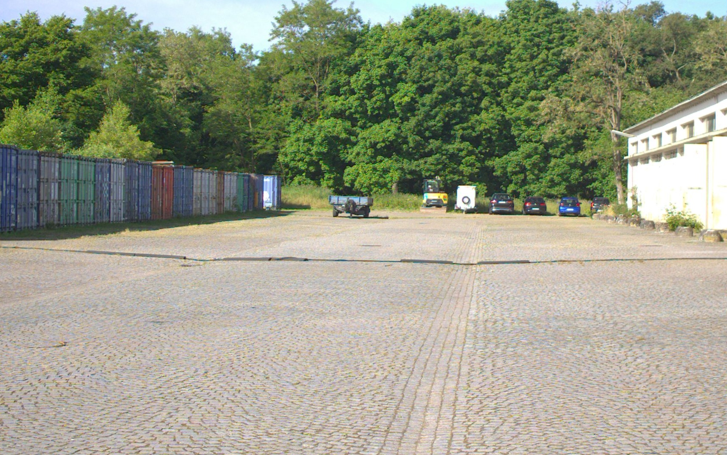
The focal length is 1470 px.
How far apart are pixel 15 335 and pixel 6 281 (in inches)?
359

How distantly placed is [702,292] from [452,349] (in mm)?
9419

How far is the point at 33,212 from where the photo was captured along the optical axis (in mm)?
45520

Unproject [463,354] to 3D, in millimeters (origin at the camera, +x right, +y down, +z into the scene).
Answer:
(968, 1219, 14260)

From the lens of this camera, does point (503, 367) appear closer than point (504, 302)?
Yes

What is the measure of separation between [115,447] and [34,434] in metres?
0.64

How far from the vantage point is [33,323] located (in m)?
16.0

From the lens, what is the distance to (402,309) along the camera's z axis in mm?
19346

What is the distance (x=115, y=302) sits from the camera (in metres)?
19.4

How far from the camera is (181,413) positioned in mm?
9762

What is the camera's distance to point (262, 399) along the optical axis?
35.3 ft

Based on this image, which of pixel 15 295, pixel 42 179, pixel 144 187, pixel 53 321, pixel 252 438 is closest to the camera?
pixel 252 438

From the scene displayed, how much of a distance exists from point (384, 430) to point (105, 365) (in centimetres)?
340

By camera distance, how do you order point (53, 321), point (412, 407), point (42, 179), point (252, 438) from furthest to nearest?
point (42, 179) > point (53, 321) > point (412, 407) > point (252, 438)

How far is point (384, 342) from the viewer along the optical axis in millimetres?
14899

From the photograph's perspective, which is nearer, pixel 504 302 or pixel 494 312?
pixel 494 312

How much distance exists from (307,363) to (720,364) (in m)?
3.65

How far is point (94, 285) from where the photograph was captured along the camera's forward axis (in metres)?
23.6

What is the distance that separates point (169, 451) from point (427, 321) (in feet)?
31.3

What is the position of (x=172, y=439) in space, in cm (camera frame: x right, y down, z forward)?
(-115, 126, 880)

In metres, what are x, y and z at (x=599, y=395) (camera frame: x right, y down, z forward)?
(1.80, 1.27, 11.21)

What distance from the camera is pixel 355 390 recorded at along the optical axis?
11.3 metres

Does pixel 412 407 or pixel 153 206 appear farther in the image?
pixel 153 206
